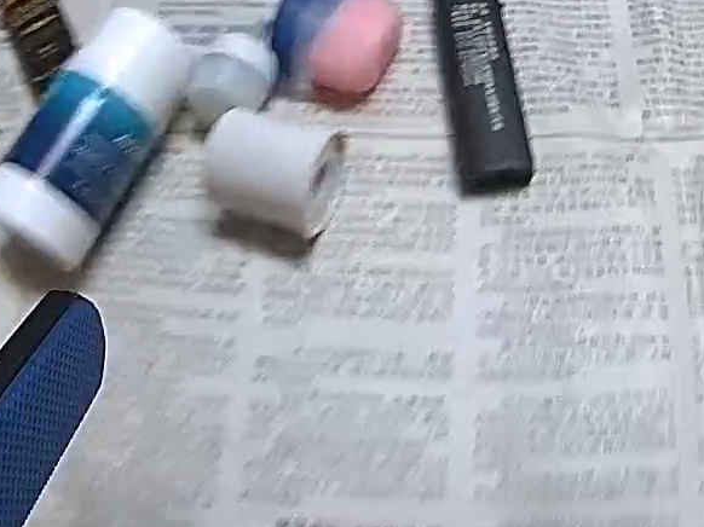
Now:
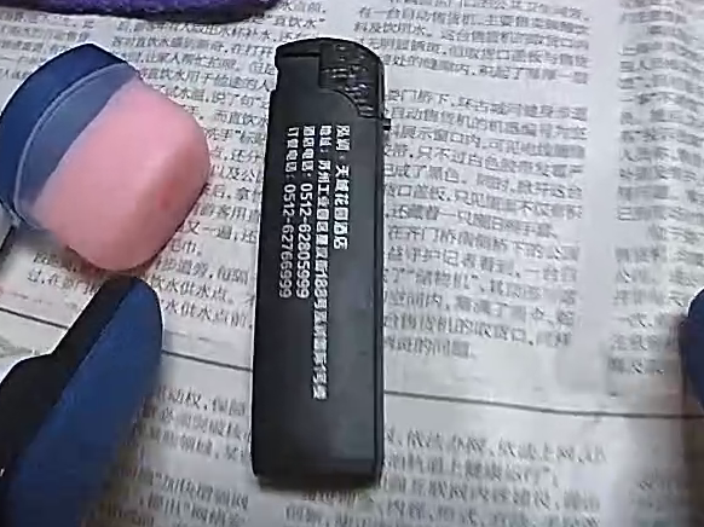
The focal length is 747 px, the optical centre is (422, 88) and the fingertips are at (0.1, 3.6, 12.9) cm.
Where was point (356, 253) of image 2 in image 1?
[504, 63]
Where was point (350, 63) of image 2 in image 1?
out of view
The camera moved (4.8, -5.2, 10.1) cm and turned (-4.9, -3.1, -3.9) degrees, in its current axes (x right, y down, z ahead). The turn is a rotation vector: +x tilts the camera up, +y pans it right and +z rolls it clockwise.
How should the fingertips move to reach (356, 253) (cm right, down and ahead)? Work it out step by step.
Same point in image 1: (504, 63)
Lens distortion: small
Without the rotation = (504, 63) rotated by (4.9, 3.1, 3.9) degrees = (550, 5)
Parallax in y = 5 - 253 = -248 px
Pixels from centre = 5 - 88 = -83 px
Depth = (focal length * move down - pixels from centre * move ahead) / parallax = (747 * (-5.2) - (-83) * 10.1) / (-248) = (-3884.4 - (-838.3)) / (-248) = -3046.1 / (-248) = 12.3 cm
Right of the camera = (x - centre x) * depth / focal length = (356 - 422) * 12.3 / 747 = -1.1 cm
Down from the camera = (y - centre y) * depth / focal length = (253 - 88) * 12.3 / 747 = 2.7 cm
Offset = (right, down, depth) - fingertips = (-1.1, 2.7, 12.3) - (0.1, 3.6, 12.9) = (-1.2, -0.9, -0.6) cm
Between the fingers? maybe
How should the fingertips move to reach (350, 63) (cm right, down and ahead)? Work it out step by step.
Same point in image 1: out of view, so can't triangulate
Depth by eye ~ 13.8 cm
Right of the camera = (x - centre x) * depth / focal length = (350 - 422) * 13.8 / 747 = -1.3 cm
Down from the camera = (y - centre y) * depth / focal length = (63 - 88) * 13.8 / 747 = -0.5 cm
Offset = (right, down, depth) - fingertips = (-1.3, -0.5, 13.8) - (0.1, 3.6, 12.9) = (-1.4, -4.1, 0.9) cm
Between the fingers? no
